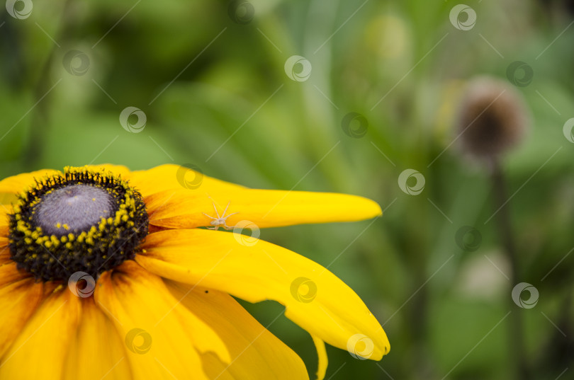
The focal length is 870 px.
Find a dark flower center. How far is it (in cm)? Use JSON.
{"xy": [76, 225], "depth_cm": 13.7}
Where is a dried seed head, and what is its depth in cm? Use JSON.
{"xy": [491, 119], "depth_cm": 19.8}
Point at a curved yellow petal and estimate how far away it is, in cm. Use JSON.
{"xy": [267, 282], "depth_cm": 12.5}
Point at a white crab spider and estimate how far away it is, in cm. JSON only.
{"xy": [220, 219], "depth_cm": 13.9}
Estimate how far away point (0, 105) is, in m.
0.202
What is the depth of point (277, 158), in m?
0.205
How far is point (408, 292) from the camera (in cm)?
21.0
